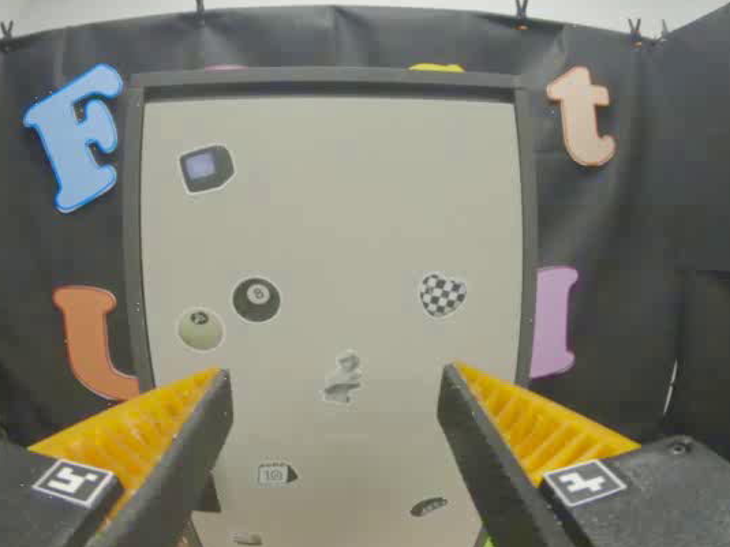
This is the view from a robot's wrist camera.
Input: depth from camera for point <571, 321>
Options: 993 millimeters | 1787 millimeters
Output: 993 millimeters
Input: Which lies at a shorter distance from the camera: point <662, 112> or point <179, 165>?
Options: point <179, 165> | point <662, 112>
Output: point <179, 165>
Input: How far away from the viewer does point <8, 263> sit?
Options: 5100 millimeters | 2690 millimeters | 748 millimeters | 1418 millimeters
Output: 748 millimeters
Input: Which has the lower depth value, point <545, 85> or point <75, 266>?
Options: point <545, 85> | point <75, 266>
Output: point <75, 266>
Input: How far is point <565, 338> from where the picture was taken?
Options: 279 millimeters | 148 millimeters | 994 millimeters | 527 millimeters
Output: 994 millimeters
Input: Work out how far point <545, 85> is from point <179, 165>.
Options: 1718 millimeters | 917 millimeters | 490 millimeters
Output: 917 millimeters
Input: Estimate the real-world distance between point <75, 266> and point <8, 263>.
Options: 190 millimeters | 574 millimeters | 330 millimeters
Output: 190 millimeters
